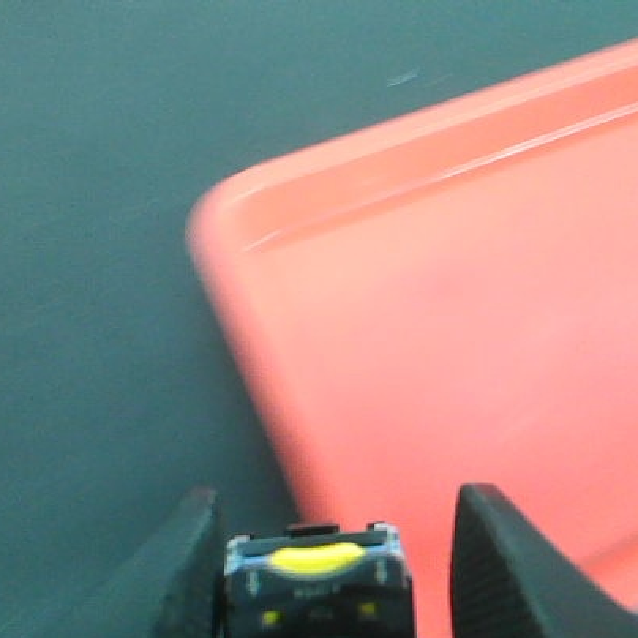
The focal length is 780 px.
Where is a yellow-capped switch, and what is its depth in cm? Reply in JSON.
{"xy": [324, 559], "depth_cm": 11.5}
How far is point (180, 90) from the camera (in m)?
0.476
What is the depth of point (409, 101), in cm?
48.6
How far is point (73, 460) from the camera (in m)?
0.359
